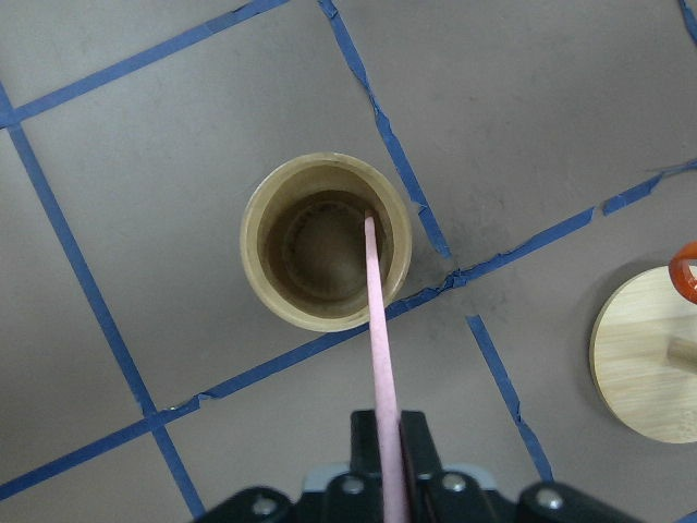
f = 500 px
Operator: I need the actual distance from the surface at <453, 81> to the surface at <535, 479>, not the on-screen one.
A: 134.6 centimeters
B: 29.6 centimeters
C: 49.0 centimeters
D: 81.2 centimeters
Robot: B
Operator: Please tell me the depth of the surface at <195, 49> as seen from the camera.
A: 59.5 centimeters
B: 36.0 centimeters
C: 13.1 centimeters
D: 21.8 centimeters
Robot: B
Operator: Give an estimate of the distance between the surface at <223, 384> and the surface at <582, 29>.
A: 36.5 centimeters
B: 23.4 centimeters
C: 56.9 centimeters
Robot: A
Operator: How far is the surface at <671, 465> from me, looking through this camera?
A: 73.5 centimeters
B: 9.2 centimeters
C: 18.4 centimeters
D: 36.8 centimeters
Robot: D
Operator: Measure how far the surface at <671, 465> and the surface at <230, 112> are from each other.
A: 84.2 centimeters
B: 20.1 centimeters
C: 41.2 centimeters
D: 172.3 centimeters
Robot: C
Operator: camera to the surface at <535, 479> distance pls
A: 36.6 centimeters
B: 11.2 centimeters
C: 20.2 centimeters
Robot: A
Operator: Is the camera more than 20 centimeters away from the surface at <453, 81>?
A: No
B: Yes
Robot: B
